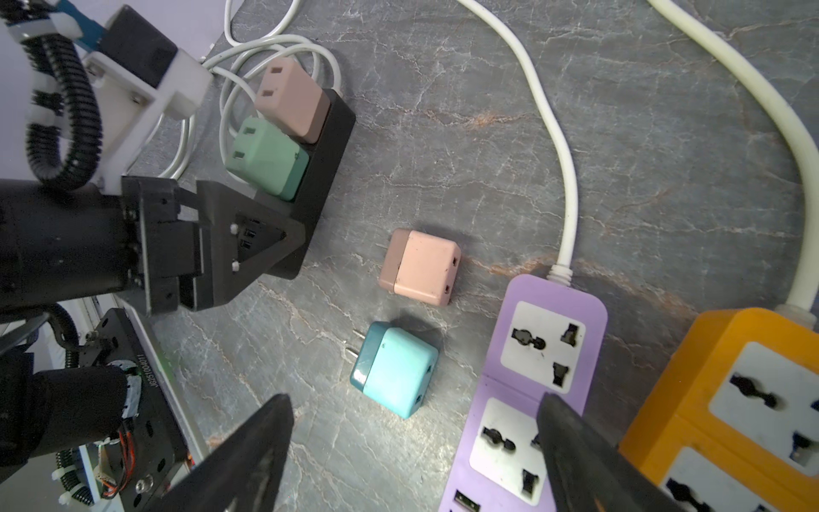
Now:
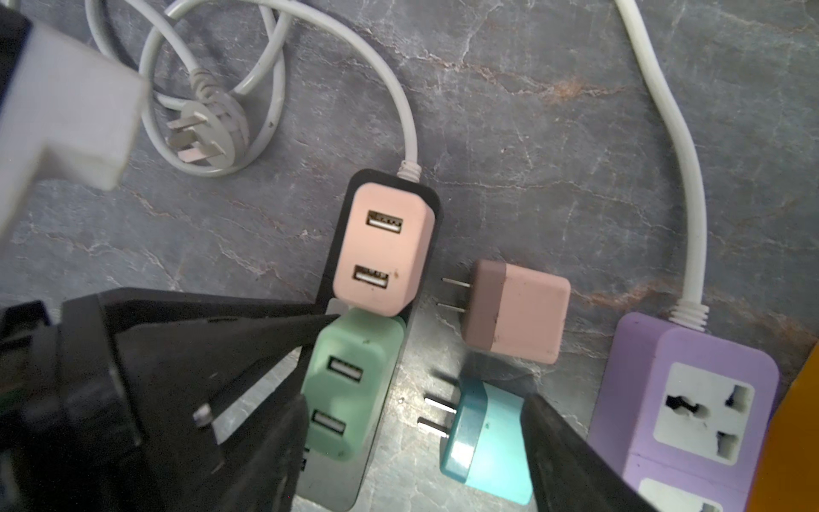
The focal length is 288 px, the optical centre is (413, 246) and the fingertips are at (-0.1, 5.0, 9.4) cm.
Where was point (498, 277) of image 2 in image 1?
[404, 238]
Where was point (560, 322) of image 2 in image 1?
[443, 271]
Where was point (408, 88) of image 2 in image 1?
[380, 126]
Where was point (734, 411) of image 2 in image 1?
[568, 345]
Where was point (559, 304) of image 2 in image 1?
[443, 257]
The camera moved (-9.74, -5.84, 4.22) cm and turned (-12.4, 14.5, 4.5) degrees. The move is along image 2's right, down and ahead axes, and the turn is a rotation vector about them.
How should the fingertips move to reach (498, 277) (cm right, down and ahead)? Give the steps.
Same point in image 1: (404, 238)
Lens distortion: small
With the camera's turn undone = (404, 238) rotated by (12.4, -14.5, -4.5) degrees = (324, 176)
Disparity in x = 324 - 498 = -174 px
Pixels from centre = 324 - 413 = -89 px
Depth = (focal length * move right - pixels from centre * move ahead) / disparity = (288 * (-9.74) - (-89) * 4.22) / (-174) = (-2805.12 - (-375.58)) / (-174) = -2429.54 / (-174) = 14.0 cm
Right of the camera = (x - centre x) * depth / focal length = (498 - 413) * 14.0 / 288 = 4.1 cm
Down from the camera = (y - centre y) * depth / focal length = (277 - 246) * 14.0 / 288 = 1.5 cm
Offset = (right, down, depth) - fingertips = (4.1, 1.5, 14.0) - (-0.1, 5.0, 9.4) = (4.2, -3.5, 4.6) cm
Between the fingers? no
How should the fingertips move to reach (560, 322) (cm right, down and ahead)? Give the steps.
Same point in image 1: (443, 271)
Lens distortion: small
With the camera's turn undone = (443, 271) rotated by (12.4, -14.5, -4.5) degrees = (369, 209)
Disparity in x = 369 - 560 = -191 px
Pixels from centre = 369 - 413 = -44 px
Depth = (focal length * move right - pixels from centre * move ahead) / disparity = (288 * (-9.74) - (-44) * 4.22) / (-191) = (-2805.12 - (-185.68)) / (-191) = -2619.44 / (-191) = 13.7 cm
Right of the camera ~ 7.0 cm
Down from the camera ~ 3.4 cm
Offset = (right, down, depth) - fingertips = (7.0, 3.4, 13.7) - (-0.1, 5.0, 9.4) = (7.1, -1.6, 4.3) cm
Between the fingers? no
